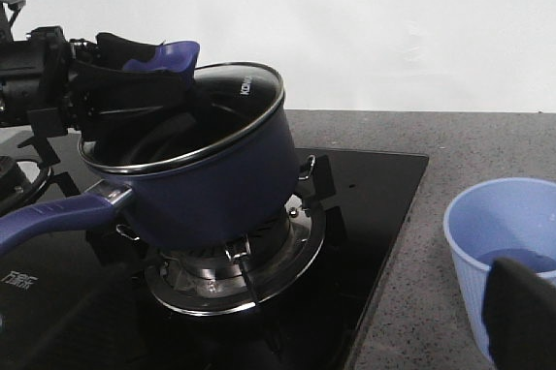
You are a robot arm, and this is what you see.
Which direction, left or right, do you sweep the pale blue ribbed cup at x=538, y=222 to get it farther from the gripper, as the camera sees it?
right
If this image were rotated 180 degrees, which side of the gripper would the pale blue ribbed cup at x=538, y=222 be on, left or right?
left
